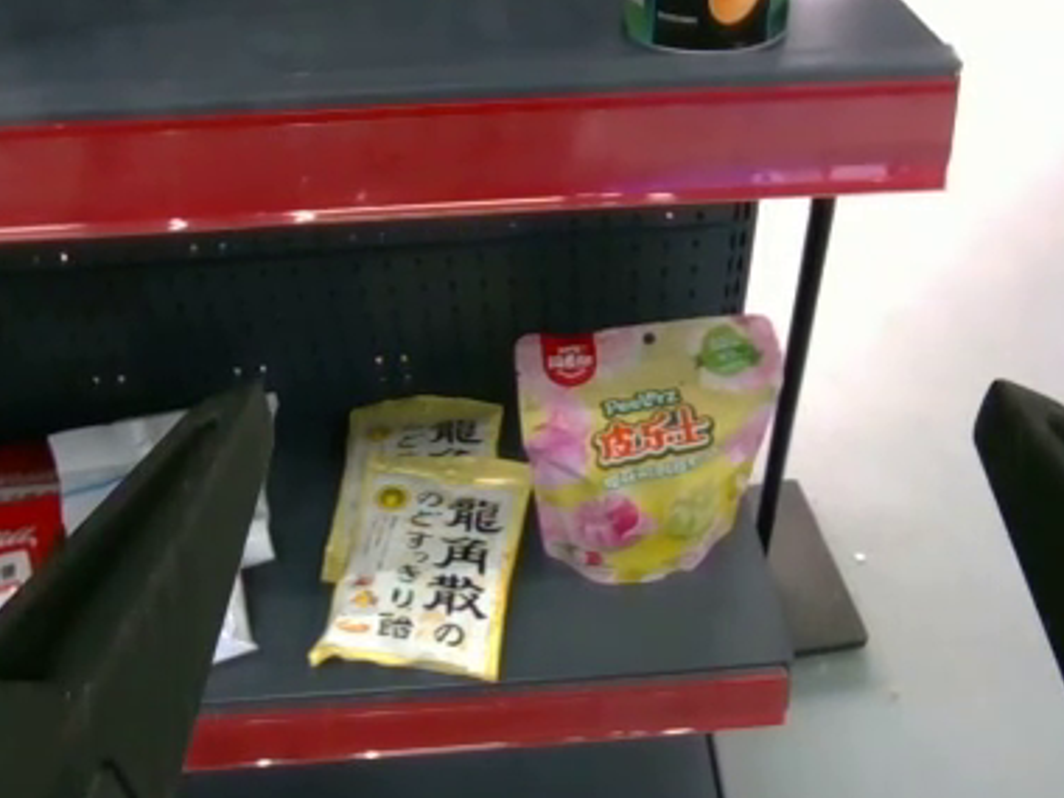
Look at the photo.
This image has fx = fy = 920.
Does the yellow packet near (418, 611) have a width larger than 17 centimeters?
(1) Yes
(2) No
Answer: (2)
